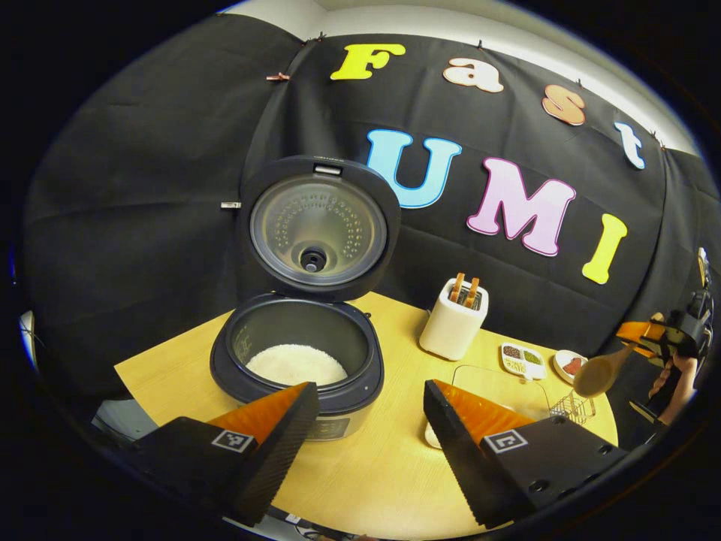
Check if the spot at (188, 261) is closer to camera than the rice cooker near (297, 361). no
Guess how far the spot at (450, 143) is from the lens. ~67.5 cm
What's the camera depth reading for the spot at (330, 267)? ~39.3 cm
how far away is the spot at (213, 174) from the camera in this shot ~75.3 cm
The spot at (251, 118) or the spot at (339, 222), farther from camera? the spot at (251, 118)
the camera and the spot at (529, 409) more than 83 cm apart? no
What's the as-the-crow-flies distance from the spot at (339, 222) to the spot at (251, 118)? ~95.1 cm
